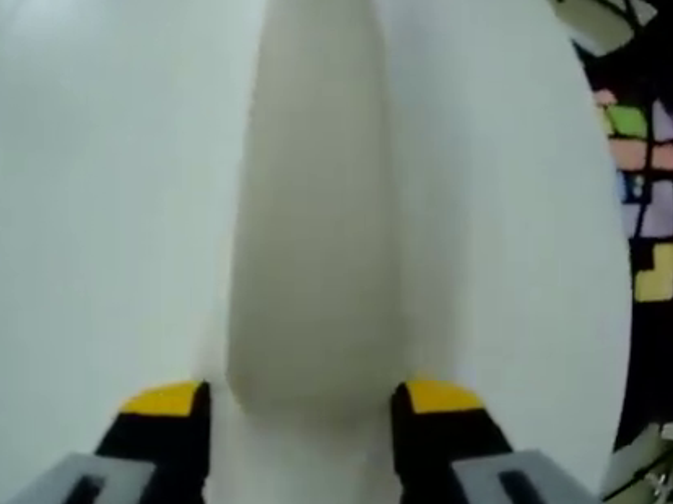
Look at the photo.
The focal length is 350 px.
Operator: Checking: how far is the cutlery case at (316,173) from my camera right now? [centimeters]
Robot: 15.0 cm
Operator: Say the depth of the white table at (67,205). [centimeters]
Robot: 13.1 cm
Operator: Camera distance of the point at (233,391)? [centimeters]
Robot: 12.6 cm
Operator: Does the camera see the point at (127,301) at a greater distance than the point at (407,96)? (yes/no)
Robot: no
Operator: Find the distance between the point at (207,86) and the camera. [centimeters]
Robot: 15.1 cm
